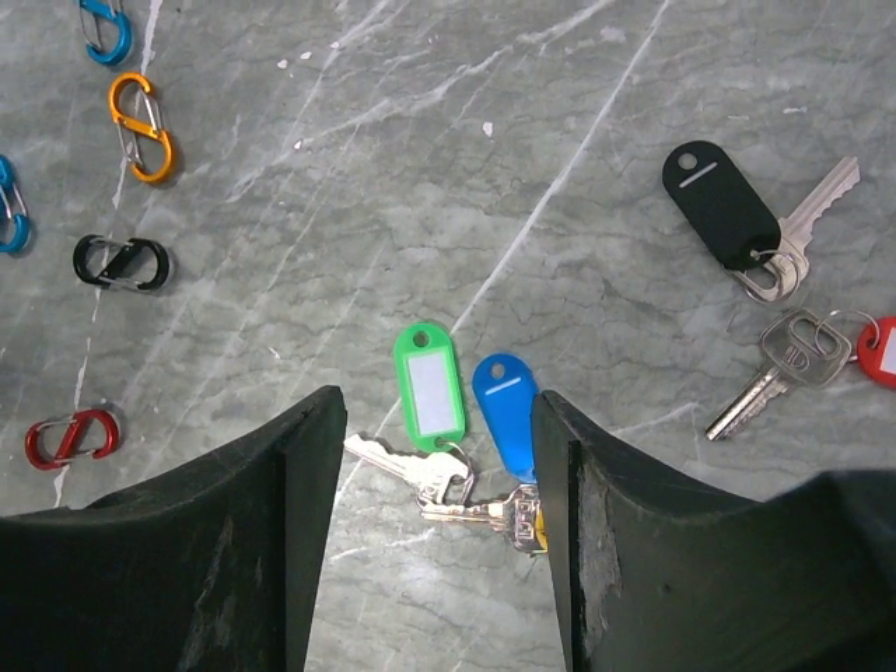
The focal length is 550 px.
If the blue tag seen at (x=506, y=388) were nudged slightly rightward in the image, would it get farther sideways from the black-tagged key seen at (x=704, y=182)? no
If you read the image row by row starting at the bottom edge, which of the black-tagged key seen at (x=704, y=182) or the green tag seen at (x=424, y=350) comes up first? the green tag
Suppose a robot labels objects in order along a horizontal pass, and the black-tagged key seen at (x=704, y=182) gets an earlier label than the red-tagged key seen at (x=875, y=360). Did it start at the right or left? left
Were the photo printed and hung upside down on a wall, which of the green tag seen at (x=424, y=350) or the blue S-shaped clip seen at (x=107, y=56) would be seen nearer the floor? the blue S-shaped clip
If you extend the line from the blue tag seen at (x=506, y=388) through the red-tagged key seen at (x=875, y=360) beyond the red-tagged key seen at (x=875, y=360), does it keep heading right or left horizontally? right
